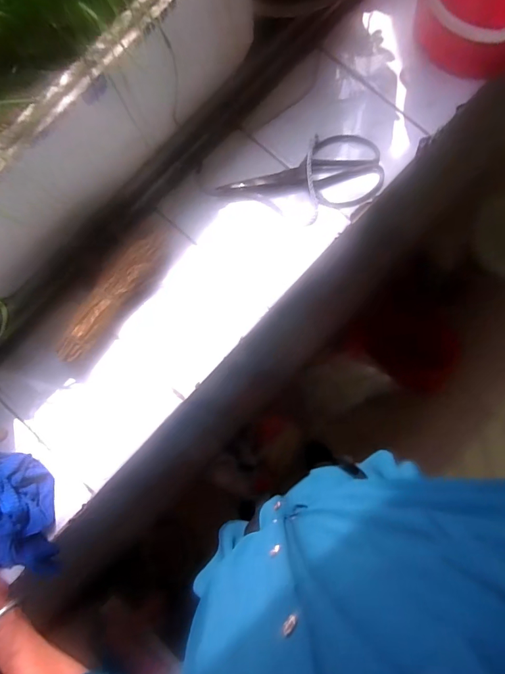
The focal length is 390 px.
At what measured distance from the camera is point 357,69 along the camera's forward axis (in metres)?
0.559

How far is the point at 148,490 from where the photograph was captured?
118.3 cm

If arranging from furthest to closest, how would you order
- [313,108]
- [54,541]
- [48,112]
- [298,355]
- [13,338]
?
[298,355]
[313,108]
[13,338]
[54,541]
[48,112]

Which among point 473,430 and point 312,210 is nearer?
point 312,210

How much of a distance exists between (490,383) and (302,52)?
113.6 centimetres

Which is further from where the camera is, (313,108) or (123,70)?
(313,108)

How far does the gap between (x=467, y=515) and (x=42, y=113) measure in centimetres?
46.7

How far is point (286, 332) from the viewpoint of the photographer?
1172 mm

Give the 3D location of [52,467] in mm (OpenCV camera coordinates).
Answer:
(-237, 160, 452)

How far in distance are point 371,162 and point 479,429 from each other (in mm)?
1093

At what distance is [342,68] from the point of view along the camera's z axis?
0.562 meters

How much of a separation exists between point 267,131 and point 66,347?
1.204ft

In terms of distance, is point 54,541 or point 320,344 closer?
point 54,541

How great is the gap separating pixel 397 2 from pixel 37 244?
54.5cm

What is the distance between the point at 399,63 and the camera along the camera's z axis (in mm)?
551

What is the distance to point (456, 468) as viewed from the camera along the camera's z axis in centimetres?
123.5

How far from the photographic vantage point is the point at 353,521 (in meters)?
0.298

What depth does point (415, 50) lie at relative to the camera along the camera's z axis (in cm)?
55.2

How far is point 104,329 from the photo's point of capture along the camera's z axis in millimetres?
479

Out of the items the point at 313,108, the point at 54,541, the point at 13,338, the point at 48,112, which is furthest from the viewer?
the point at 313,108

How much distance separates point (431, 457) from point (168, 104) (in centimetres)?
125.6

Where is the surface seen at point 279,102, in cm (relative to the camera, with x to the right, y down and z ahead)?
(3.7, -28.5, 55.4)

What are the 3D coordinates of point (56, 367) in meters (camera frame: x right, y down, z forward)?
(-0.242, 0.045, 0.495)
